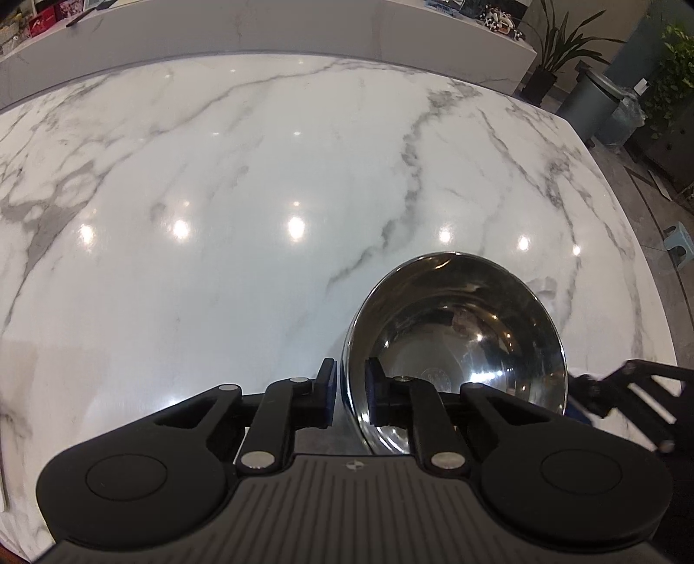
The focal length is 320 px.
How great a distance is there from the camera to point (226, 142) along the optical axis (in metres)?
0.24

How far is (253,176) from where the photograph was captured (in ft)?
0.77

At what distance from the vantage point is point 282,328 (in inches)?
7.56

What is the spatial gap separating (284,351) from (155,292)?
94 mm

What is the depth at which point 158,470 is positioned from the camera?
5.1cm

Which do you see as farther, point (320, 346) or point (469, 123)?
point (469, 123)

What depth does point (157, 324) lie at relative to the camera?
0.17 meters

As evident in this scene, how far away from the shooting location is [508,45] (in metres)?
0.97

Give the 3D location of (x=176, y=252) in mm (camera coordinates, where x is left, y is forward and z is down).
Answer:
(120, 196, -26)

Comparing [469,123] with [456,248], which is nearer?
[456,248]

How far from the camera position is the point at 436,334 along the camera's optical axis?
0.596ft

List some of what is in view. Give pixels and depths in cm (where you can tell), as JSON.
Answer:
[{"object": "white marble countertop", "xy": [260, 182], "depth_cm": 23.3}, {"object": "small pale stool", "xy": [679, 237]}, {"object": "raised white ledge", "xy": [260, 31], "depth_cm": 85.5}, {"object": "potted plant", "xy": [558, 48], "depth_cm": 95.4}, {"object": "grey bin", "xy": [594, 104], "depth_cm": 101.2}]

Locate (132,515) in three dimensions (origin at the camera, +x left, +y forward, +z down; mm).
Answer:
(40, 38, 41)

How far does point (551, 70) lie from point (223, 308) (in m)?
1.79

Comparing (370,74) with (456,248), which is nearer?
(456,248)

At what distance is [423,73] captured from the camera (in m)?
0.37

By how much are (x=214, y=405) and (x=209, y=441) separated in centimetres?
1.8

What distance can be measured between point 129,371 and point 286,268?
123 mm
